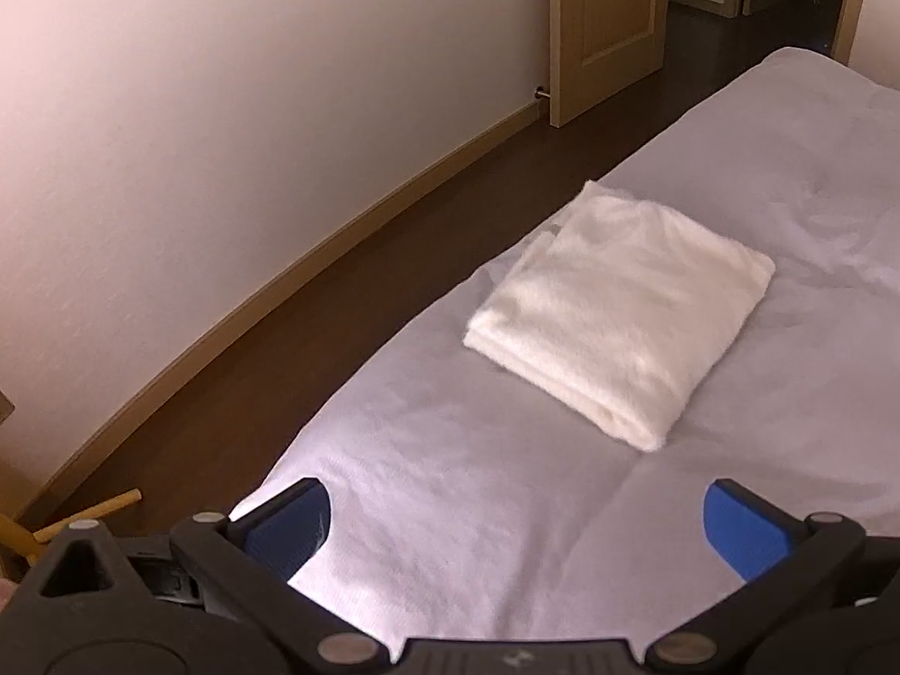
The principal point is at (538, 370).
<question>How many m is the dark floor strip from the camera along each axis? The axes are x right, y down, z forward; give signed x, y, z.</question>
<answer>(-0.406, -0.083, 1.350)</answer>
